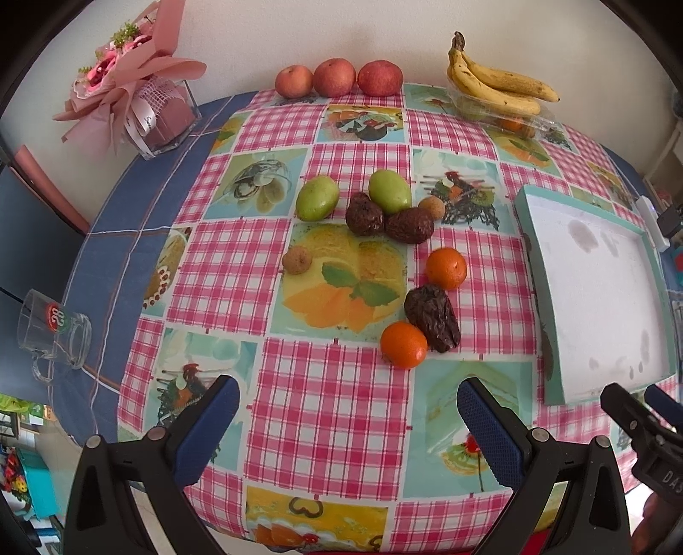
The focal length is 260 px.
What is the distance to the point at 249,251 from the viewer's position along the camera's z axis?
0.244m

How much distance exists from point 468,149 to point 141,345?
45.2cm

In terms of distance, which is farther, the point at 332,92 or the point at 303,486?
the point at 332,92

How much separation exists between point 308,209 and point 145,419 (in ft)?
0.855

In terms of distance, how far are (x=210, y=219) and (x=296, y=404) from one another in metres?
0.225

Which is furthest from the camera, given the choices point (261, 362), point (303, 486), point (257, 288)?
point (257, 288)

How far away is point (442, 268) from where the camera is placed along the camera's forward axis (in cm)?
19.4

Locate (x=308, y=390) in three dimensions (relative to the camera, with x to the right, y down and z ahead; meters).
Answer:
(-0.029, 0.070, 0.193)

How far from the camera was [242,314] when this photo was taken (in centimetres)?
22.0

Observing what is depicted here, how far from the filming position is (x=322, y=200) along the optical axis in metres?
0.223

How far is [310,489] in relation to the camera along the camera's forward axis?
0.160 meters

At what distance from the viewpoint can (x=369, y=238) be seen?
238mm

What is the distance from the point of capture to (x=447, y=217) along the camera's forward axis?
0.242m

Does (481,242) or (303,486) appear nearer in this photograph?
(303,486)

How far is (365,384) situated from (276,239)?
158mm

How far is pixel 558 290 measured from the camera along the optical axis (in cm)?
20.1

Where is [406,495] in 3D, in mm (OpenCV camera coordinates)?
(45, 147, 154)

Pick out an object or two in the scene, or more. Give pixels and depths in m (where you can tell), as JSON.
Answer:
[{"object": "glass mug", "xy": [53, 337]}, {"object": "clear box", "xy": [542, 124]}, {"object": "long dark date", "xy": [432, 317], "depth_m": 0.179}, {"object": "glass holder", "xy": [141, 103]}]
